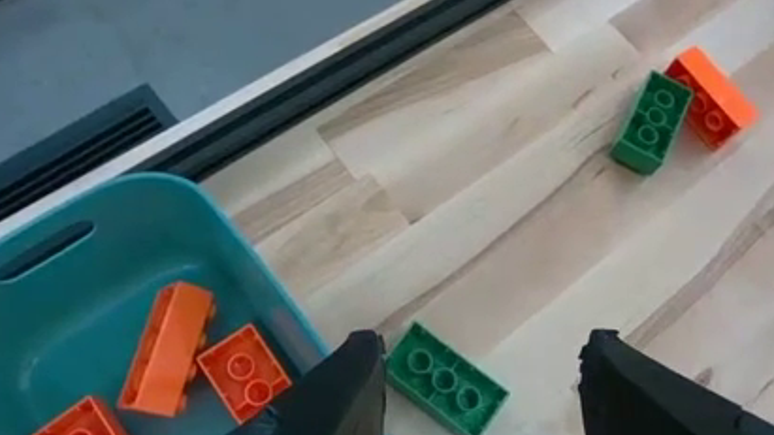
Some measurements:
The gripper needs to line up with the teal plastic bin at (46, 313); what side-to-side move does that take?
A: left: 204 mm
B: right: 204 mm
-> A
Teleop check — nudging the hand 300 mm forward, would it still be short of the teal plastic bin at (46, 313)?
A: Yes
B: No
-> B
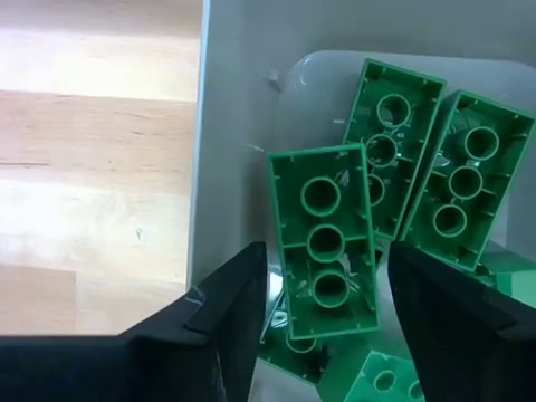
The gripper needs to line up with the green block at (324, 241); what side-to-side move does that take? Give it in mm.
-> left: 4 mm
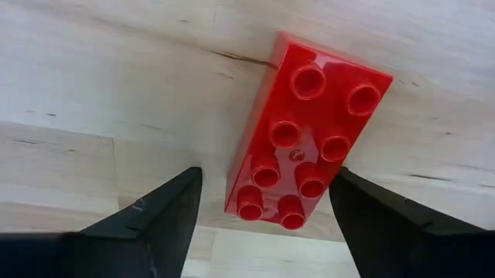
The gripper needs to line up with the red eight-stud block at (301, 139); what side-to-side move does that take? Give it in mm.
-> right: 7 mm
